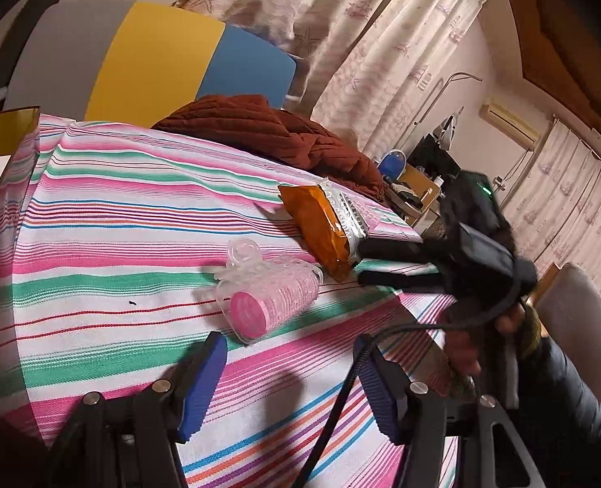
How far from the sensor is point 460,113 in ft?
5.24

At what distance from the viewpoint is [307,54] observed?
925 mm

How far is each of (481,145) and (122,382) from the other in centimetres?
351.3

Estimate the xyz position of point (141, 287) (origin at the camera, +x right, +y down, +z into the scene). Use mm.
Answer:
(-86, 22, 116)

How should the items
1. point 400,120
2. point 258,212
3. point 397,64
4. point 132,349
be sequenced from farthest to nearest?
point 400,120 > point 397,64 > point 258,212 > point 132,349

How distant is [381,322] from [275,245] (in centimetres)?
12.4

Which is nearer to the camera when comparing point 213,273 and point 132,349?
point 132,349

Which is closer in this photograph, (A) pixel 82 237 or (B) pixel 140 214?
(A) pixel 82 237

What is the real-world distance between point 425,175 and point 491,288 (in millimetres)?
2295

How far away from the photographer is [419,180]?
2.11 metres

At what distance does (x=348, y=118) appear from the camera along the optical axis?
1264mm

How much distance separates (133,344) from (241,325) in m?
0.06

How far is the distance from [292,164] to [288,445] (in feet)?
1.60

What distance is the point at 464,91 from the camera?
187.1cm

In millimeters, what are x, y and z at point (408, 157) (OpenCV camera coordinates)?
(1070, -869, 2240)

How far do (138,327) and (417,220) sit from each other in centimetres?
236.7

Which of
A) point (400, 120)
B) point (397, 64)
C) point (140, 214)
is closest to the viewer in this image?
point (140, 214)

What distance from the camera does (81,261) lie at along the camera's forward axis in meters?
0.10

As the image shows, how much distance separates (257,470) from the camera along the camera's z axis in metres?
0.07

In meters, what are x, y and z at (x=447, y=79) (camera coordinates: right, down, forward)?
(1.279, -1.462, 1.574)

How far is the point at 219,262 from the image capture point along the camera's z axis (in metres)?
0.17

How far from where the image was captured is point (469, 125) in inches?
92.34

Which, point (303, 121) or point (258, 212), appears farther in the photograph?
point (303, 121)
